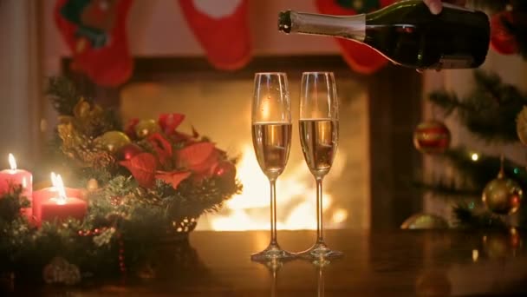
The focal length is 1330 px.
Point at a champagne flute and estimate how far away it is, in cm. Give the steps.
Location: (319, 141)
Opposite edges: (317, 72), (319, 258)
Apparent size = √((319 − 317)² + (258 − 72)²) = 186 px
Actual size ≈ 21.4 cm
Distance from the camera = focal length × actual size ÷ apparent size = 1330 × 21.4 ÷ 186 = 153.0 cm
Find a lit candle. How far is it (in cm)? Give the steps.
Location: (48, 195)
Opposite edges: (33, 208), (79, 188)
Apparent size = √((79 − 33)² + (208 − 188)²) = 50 px
Actual size ≈ 5.9 cm
Distance from the camera = focal length × actual size ÷ apparent size = 1330 × 5.9 ÷ 50 = 156.9 cm
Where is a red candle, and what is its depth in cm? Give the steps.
Location: (54, 201)
Opposite edges: (33, 205), (81, 197)
Apparent size = √((81 − 33)² + (205 − 197)²) = 49 px
Actual size ≈ 5.7 cm
Distance from the camera = focal length × actual size ÷ apparent size = 1330 × 5.7 ÷ 49 = 154.7 cm
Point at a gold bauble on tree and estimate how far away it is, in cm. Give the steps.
Location: (503, 194)
Opposite edges: (502, 156), (504, 214)
Apparent size = √((504 − 502)² + (214 − 156)²) = 58 px
Actual size ≈ 8.6 cm
Distance from the camera = focal length × actual size ÷ apparent size = 1330 × 8.6 ÷ 58 = 197.2 cm
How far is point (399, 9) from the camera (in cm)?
168.0
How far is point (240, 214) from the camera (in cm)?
316.6
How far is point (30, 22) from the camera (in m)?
2.97
